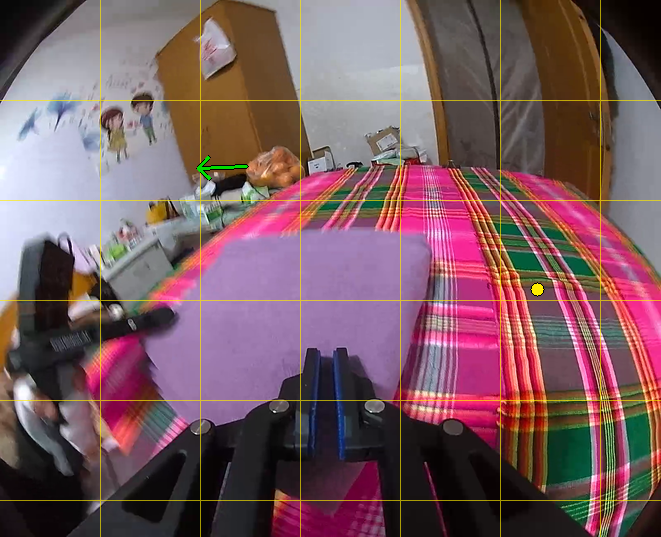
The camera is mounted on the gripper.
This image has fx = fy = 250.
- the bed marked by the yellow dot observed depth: 0.171 m.
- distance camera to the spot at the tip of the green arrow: 1.534 m.
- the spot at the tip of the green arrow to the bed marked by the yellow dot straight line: 1.979 m.
